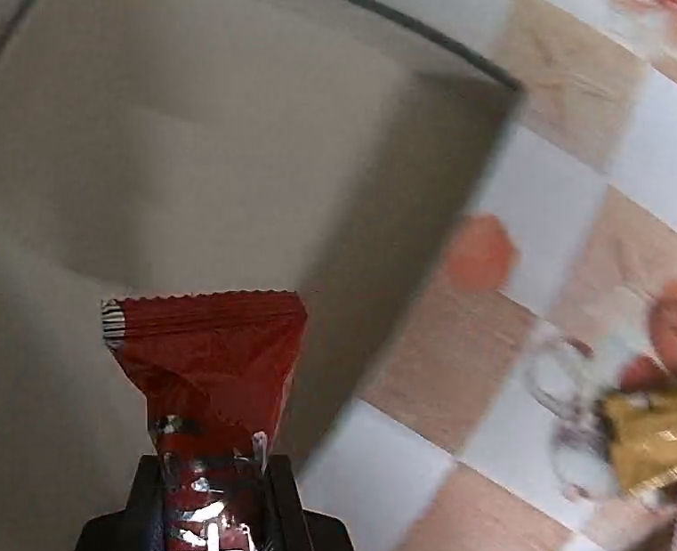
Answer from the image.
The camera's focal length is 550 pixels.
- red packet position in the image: x=209, y=373
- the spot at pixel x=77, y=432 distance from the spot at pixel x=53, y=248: 0.08 m
